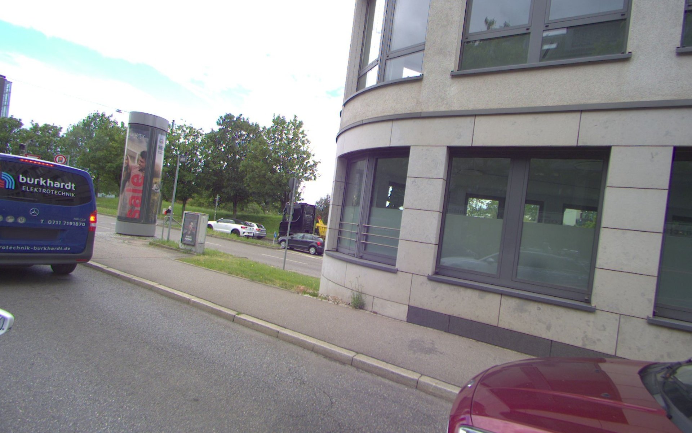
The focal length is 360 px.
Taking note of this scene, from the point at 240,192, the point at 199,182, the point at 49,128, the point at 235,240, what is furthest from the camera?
the point at 49,128

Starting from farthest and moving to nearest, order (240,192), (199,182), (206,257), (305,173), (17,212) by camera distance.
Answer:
(240,192), (199,182), (305,173), (206,257), (17,212)

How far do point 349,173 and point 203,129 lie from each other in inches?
1421

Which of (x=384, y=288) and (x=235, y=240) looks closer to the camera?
(x=384, y=288)

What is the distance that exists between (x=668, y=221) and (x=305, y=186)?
33.2 m

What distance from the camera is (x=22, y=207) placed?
5.20 m

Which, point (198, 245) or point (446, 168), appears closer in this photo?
point (446, 168)

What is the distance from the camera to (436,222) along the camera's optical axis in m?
5.60

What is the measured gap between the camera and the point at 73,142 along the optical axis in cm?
5287

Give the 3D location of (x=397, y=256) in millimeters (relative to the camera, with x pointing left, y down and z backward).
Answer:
(-870, 514, -6201)

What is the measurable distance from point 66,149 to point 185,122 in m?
26.7

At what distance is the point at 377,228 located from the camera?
258 inches

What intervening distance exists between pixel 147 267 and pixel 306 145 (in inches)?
1134

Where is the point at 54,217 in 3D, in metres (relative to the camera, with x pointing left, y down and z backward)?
(4.55, -0.12, -5.53)

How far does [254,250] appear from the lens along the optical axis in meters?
23.4

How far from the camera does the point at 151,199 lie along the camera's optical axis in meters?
14.7

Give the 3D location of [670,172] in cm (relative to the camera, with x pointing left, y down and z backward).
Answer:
(-382, -61, -420)

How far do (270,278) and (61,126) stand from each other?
57.0m

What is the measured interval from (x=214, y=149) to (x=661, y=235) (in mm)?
41834

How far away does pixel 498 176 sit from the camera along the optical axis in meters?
8.51

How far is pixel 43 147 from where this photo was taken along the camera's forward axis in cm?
4904

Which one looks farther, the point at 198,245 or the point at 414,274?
the point at 198,245

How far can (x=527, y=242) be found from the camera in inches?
203
